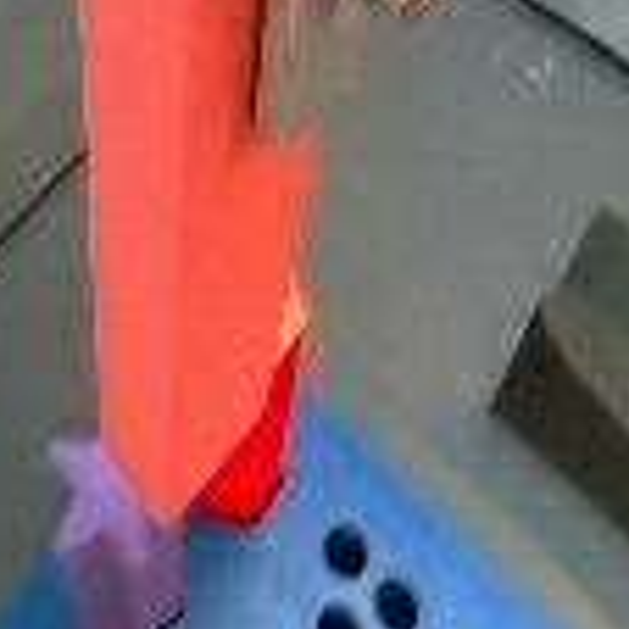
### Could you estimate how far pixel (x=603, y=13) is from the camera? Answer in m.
It's about 0.601 m away.

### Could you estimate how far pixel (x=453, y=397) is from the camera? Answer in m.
It's about 0.487 m away.

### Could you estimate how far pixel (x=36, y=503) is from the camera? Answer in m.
It's about 0.426 m away.

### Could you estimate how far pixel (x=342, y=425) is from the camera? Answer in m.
It's about 0.413 m away.

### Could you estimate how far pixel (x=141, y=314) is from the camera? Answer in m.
It's about 0.177 m away.

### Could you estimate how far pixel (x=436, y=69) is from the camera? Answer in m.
It's about 0.588 m away.

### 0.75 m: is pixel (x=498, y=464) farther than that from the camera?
no

